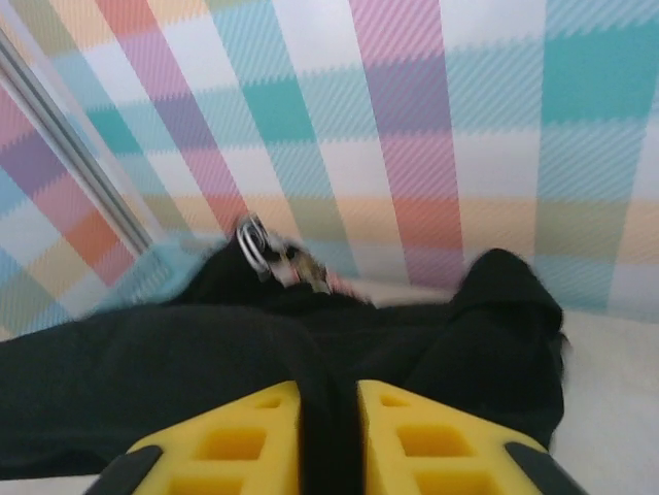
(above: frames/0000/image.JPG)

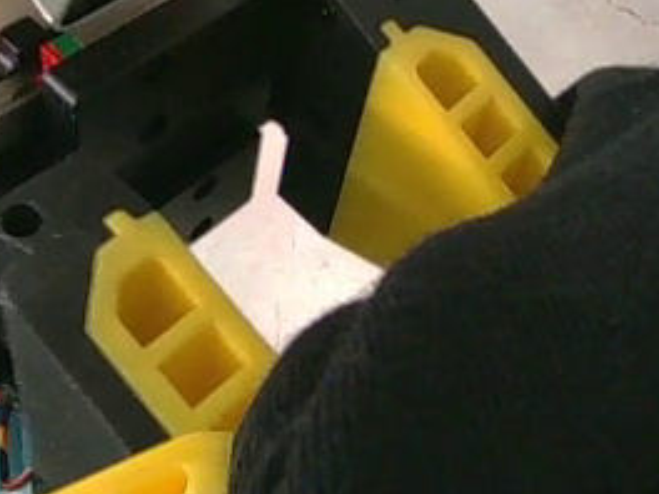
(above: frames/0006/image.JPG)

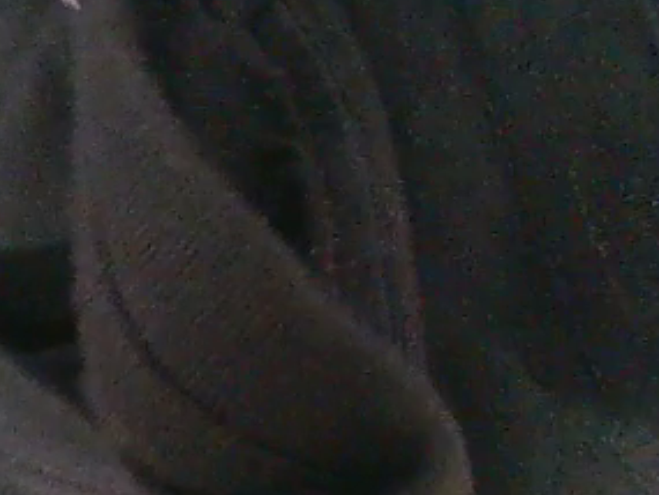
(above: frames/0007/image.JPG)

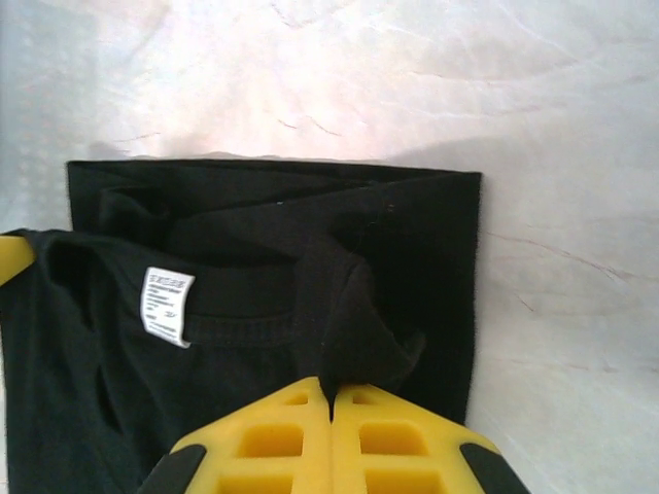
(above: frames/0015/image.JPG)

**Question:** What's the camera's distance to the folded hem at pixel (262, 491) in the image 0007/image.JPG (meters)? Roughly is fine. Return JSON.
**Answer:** {"answer_m": 0.12}

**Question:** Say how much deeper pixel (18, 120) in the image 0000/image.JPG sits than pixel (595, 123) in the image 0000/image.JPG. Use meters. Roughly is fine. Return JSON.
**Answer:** {"answer_m": 0.31}

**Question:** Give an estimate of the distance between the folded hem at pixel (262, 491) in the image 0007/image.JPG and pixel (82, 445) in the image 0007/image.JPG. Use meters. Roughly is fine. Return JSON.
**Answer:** {"answer_m": 0.03}

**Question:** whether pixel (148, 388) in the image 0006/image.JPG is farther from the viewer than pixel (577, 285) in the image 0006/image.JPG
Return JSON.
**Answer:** {"answer": true}

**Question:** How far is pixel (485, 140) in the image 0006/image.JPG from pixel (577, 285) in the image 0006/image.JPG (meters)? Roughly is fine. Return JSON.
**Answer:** {"answer_m": 0.11}

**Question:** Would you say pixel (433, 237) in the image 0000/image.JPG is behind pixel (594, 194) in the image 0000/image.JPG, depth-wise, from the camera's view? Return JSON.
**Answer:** {"answer": true}

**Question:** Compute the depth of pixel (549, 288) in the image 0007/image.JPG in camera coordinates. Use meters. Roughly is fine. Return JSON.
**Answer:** {"answer_m": 0.13}

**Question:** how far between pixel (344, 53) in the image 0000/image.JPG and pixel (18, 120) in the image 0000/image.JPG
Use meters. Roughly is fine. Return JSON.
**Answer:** {"answer_m": 0.60}

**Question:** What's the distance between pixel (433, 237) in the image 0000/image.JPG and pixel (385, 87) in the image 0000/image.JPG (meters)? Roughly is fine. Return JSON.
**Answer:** {"answer_m": 0.22}

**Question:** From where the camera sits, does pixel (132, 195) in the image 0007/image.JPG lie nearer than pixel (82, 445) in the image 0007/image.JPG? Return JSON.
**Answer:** {"answer": true}

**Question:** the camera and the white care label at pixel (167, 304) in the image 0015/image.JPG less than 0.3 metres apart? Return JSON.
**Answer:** {"answer": true}

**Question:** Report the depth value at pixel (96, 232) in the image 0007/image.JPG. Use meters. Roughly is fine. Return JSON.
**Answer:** {"answer_m": 0.11}

